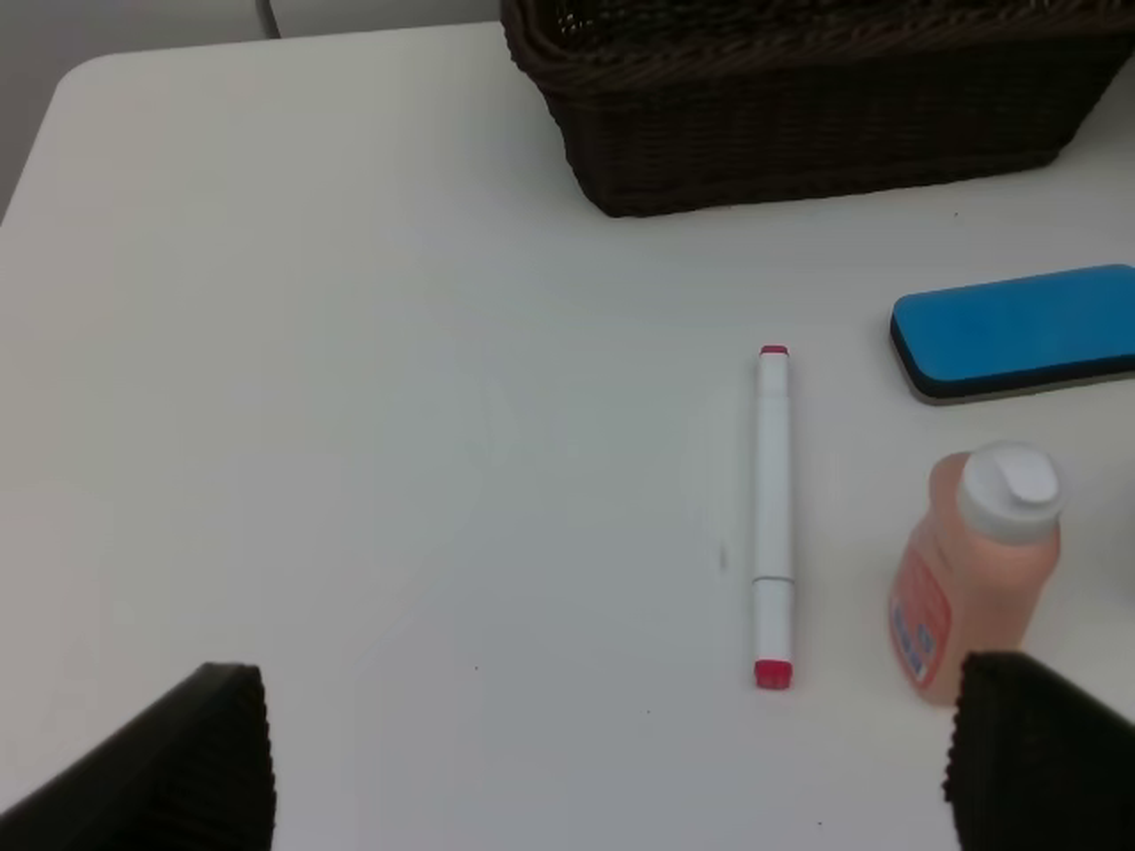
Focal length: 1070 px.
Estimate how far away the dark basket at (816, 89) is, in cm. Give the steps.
Actual size ≈ 25.1 cm
Edge pixels: (548, 109), (1093, 109)
Apparent size = 1093 − 548 = 545 px
Distance = focal length × actual size ÷ apparent size = 1070 × 25.1 ÷ 545 = 49.3 cm
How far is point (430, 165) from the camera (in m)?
0.567
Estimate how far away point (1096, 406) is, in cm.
44.4
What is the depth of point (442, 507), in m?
0.432
